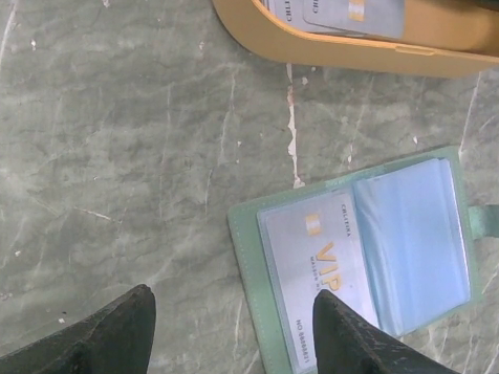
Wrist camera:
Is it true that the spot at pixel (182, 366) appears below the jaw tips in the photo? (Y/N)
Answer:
Y
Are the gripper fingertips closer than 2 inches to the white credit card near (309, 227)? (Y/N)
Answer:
N
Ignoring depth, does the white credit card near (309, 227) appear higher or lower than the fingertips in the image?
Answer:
higher
